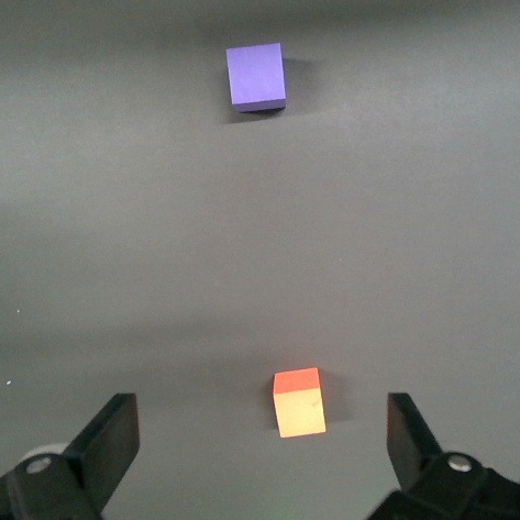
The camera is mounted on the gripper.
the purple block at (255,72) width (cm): 5.8
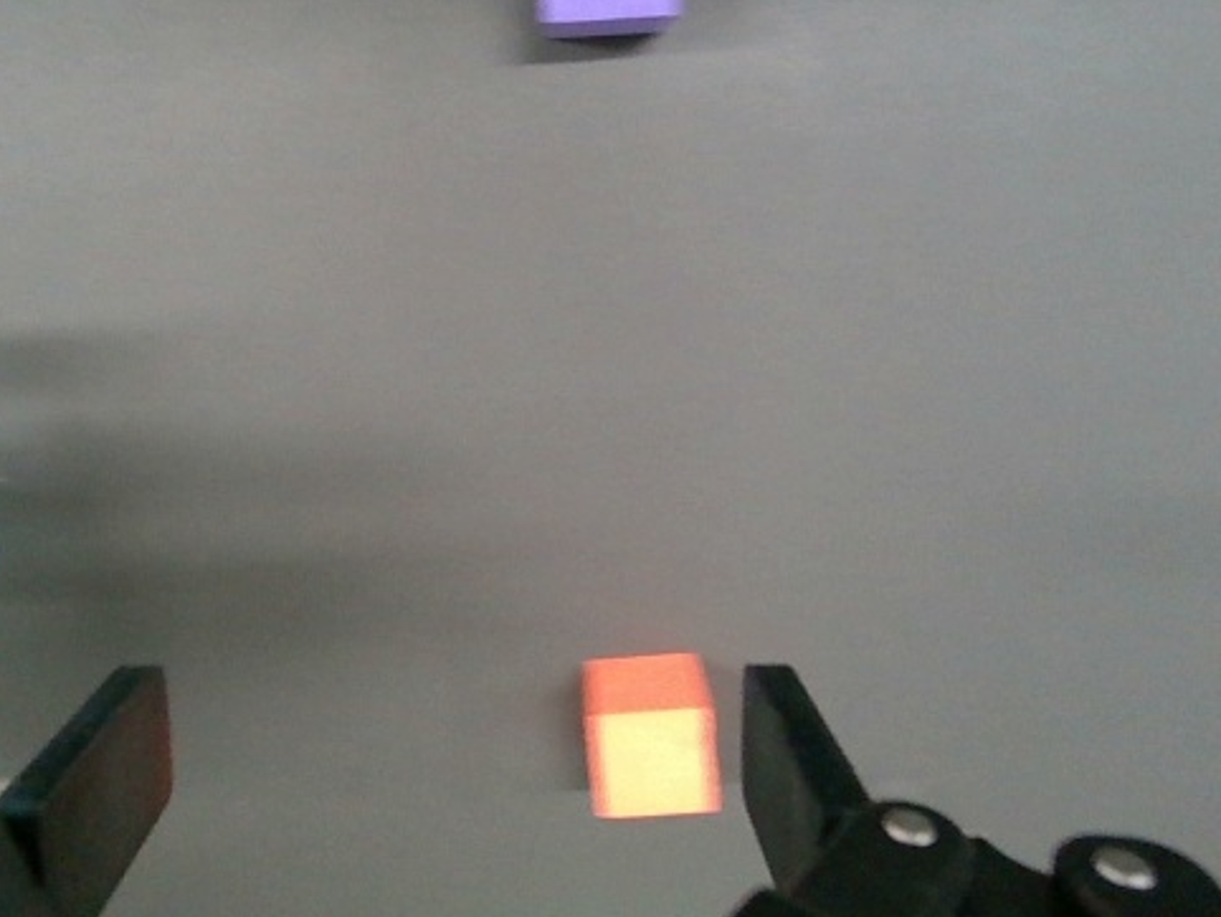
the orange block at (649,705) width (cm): 6.7
